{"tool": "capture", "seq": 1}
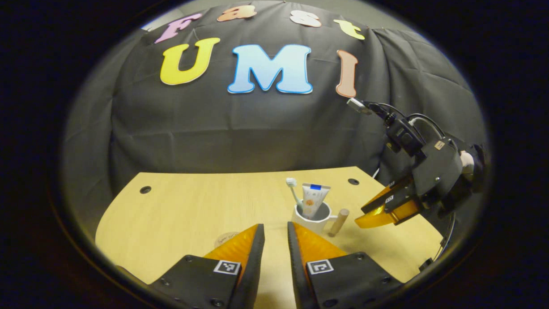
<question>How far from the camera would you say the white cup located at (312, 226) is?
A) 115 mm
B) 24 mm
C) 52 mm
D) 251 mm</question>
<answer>D</answer>
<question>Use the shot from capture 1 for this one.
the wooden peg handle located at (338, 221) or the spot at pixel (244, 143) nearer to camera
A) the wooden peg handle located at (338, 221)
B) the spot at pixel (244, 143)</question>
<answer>A</answer>
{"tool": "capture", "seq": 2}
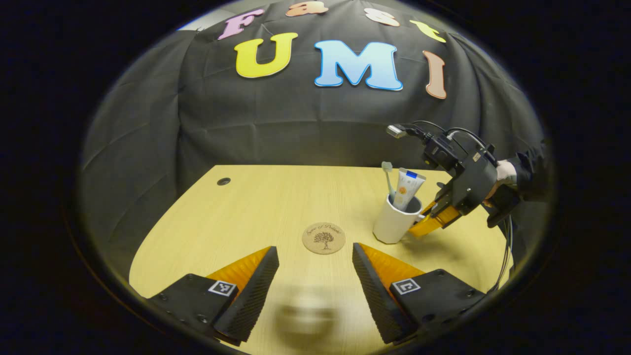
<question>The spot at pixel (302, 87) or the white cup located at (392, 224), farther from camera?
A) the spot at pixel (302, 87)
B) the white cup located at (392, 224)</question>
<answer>A</answer>
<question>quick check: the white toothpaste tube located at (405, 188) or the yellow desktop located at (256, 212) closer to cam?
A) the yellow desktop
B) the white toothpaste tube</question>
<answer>B</answer>
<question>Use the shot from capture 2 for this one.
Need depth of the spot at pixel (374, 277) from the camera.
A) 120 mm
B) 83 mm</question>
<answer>B</answer>
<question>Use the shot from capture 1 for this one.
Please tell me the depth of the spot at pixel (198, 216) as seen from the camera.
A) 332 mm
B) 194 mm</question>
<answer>A</answer>
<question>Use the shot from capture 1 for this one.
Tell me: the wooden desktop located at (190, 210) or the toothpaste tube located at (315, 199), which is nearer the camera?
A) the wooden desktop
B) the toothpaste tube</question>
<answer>B</answer>
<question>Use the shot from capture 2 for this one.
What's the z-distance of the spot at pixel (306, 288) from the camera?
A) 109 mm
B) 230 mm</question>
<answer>B</answer>
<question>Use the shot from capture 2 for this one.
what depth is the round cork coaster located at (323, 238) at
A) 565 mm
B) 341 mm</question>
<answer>B</answer>
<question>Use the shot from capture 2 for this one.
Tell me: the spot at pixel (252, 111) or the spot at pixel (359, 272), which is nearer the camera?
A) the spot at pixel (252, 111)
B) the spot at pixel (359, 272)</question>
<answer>B</answer>
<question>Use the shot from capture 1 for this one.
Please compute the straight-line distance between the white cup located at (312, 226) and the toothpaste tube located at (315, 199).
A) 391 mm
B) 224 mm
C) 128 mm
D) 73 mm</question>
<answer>D</answer>
